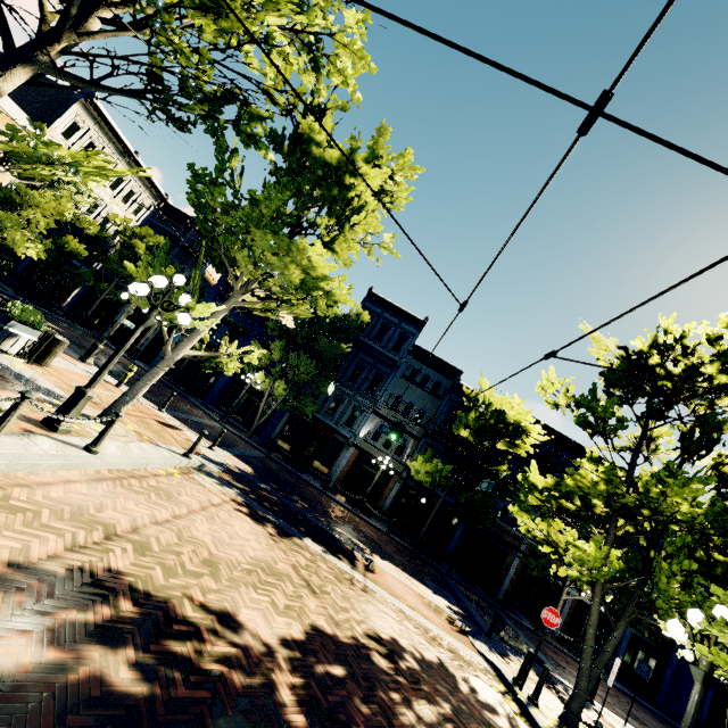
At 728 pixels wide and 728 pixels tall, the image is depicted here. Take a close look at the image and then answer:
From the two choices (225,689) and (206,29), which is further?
(206,29)

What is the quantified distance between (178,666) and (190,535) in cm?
300

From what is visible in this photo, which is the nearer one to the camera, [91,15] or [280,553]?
[91,15]

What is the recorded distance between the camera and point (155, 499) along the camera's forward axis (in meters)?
6.84

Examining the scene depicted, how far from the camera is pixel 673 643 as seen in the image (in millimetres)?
23469

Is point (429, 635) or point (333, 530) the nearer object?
point (429, 635)

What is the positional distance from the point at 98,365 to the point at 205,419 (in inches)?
238

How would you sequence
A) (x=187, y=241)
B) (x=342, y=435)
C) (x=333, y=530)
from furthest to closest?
(x=187, y=241) > (x=342, y=435) > (x=333, y=530)

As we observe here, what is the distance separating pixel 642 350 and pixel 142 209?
39.5 metres

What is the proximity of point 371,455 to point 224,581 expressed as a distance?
20.6 metres

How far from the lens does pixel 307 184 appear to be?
8.97 meters

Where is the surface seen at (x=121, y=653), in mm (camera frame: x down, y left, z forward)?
(2673, 2243, 3361)

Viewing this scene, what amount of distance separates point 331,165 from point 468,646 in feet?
42.6

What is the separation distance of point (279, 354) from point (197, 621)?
18.9 metres

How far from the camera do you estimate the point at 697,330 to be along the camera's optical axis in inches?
406

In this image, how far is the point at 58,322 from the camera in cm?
2150

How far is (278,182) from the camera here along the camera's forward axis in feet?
26.4

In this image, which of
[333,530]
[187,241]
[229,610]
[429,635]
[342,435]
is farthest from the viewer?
[187,241]

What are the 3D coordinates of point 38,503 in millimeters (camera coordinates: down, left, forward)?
(1788, 4183, 4672)

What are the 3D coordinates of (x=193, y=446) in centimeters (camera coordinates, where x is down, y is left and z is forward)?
(233, 481, 1030)

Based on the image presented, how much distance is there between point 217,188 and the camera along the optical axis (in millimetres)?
7492

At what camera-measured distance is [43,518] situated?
14.7 ft

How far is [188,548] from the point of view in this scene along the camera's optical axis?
5.88 m
